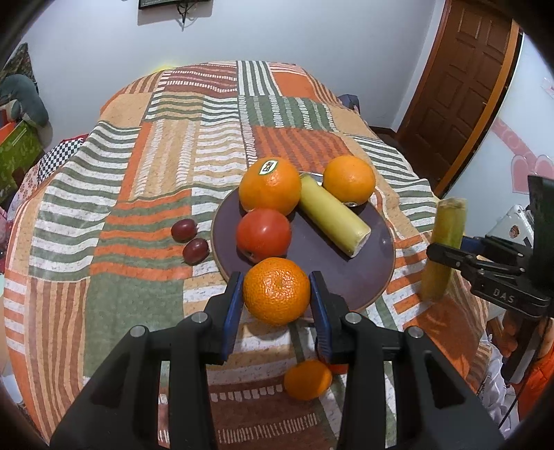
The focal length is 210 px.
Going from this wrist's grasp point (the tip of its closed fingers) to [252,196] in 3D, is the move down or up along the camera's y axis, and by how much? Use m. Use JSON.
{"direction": "up", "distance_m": 0.060}

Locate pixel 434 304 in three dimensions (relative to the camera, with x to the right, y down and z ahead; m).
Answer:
(0.182, 0.094, 0.185)

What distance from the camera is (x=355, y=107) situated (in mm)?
1270

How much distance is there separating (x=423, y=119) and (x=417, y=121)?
78 mm

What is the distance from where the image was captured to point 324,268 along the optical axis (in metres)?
0.20

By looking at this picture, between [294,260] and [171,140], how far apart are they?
0.27 metres

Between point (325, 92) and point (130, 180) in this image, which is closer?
point (130, 180)

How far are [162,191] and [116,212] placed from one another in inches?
2.66

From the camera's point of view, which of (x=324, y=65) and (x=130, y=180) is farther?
(x=324, y=65)

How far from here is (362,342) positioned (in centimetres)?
6.2

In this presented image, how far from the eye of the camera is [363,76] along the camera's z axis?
1315mm

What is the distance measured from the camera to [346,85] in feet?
4.45

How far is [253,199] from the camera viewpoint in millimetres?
199

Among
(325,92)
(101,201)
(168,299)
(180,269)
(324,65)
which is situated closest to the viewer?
(168,299)

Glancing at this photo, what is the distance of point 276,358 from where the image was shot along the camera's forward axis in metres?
0.14

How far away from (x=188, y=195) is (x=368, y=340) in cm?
22.9

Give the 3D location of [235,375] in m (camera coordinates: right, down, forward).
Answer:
(-0.032, 0.114, 0.127)

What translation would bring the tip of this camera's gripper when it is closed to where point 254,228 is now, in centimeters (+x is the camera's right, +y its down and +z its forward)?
(-1.9, -3.1, 3.9)

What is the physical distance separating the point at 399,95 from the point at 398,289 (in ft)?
7.21

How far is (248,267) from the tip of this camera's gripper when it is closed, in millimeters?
65

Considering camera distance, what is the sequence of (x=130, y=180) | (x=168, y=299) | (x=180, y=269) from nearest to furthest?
(x=168, y=299), (x=180, y=269), (x=130, y=180)

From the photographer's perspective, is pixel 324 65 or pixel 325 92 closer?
pixel 325 92

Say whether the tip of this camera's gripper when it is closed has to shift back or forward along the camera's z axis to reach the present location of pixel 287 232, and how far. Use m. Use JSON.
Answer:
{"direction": "forward", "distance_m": 0.051}

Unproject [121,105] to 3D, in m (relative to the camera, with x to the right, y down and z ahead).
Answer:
(-0.324, -0.245, 0.301)

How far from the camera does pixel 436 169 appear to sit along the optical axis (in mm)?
1518

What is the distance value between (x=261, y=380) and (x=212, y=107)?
1.502 feet

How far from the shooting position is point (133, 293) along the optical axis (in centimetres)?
15.2
